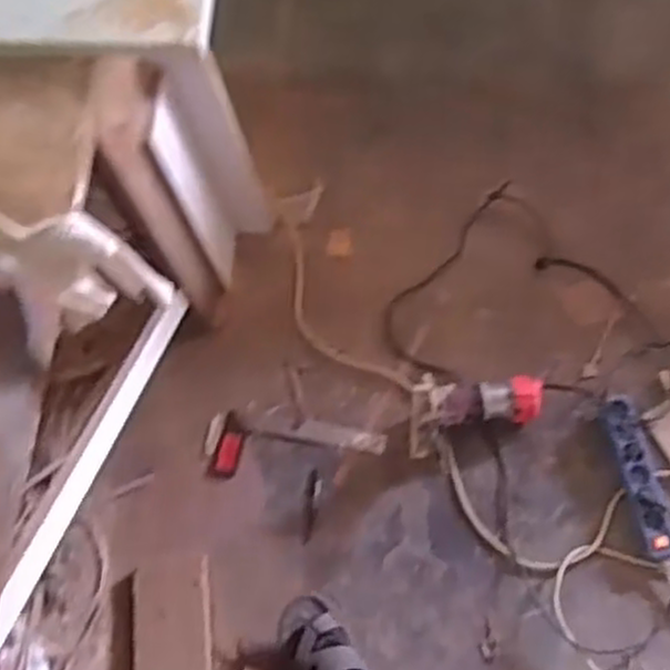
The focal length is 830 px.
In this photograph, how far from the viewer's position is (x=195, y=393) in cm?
166.1

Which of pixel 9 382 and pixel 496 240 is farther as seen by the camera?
pixel 496 240

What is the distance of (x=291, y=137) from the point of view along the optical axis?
190.6 centimetres

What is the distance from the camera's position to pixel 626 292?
1630 mm

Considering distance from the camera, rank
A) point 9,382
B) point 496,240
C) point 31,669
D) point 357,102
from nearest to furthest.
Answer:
point 9,382, point 31,669, point 496,240, point 357,102

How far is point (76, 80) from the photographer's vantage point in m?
0.933

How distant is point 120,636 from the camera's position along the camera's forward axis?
1.491 meters

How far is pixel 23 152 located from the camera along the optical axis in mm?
901

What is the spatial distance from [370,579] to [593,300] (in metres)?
0.703

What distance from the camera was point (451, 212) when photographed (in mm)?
1778

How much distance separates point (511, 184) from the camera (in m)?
1.764

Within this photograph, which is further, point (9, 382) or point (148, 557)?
point (148, 557)

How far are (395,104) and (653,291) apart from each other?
2.389 feet

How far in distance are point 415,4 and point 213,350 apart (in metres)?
1.015

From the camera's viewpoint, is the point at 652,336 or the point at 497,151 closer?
the point at 652,336

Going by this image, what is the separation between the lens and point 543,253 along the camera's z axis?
1.720 metres

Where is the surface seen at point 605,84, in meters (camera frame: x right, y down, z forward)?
(0.580, -0.520, 1.827)

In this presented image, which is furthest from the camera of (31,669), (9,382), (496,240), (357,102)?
(357,102)

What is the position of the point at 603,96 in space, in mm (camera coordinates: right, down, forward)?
(569, -489, 1805)

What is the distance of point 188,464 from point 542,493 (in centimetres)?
67.4

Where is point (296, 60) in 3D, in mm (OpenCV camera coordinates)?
(-76, -607, 2042)

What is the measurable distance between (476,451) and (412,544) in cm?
22.4

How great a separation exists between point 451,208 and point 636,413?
579mm
